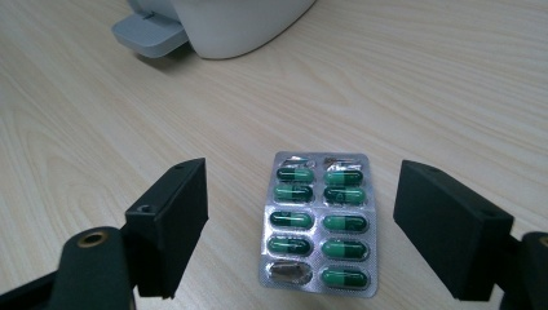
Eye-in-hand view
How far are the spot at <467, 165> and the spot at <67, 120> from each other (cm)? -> Approximately 28.4 cm.
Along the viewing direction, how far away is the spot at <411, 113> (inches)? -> Approximately 7.2 in.
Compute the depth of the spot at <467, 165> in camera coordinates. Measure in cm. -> Approximately 15.7 cm.
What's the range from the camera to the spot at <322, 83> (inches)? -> Approximately 8.3 in.
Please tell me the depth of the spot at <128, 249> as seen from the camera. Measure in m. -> Approximately 0.066 m.
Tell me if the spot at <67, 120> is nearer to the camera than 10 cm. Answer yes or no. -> No.
